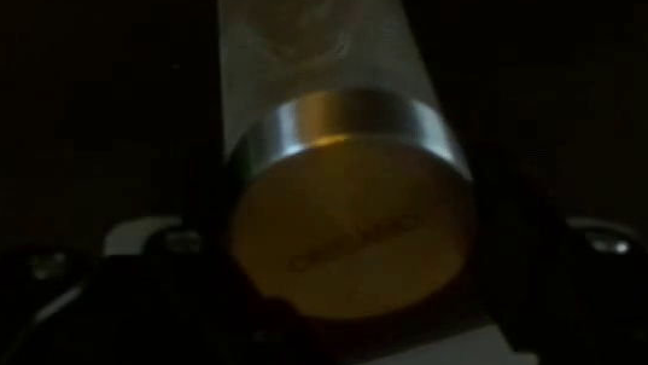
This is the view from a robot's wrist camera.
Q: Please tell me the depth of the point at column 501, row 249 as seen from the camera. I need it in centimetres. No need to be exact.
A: 15 cm.
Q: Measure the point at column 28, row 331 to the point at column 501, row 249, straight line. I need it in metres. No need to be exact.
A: 0.08 m.
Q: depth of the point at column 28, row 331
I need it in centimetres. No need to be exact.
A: 10 cm.
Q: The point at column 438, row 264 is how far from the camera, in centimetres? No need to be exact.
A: 16 cm.
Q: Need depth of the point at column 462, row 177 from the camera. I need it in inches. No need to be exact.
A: 6 in.
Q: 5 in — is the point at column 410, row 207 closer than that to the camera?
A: No.
